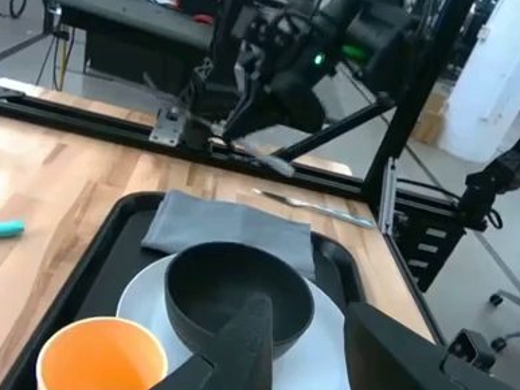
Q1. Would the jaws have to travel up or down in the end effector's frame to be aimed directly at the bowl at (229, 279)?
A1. down

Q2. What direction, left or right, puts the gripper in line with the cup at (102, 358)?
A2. left

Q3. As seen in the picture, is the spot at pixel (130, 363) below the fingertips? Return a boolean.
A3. true

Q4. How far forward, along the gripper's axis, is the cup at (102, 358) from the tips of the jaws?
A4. 0.204 m

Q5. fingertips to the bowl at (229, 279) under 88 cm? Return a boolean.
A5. true

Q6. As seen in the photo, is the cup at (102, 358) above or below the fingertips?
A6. below

